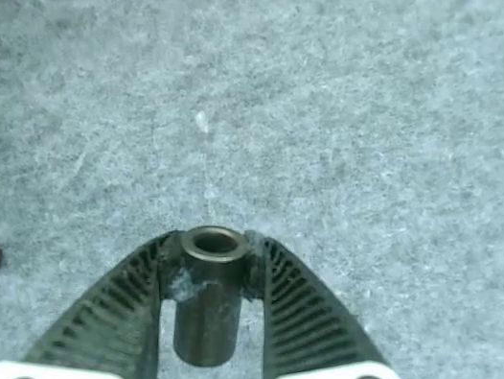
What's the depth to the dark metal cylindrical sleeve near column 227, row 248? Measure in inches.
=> Around 4.7 in.
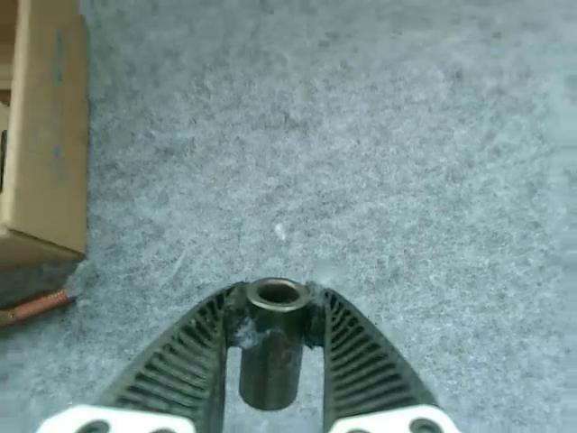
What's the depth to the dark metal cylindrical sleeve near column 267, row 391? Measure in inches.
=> Around 4.6 in.
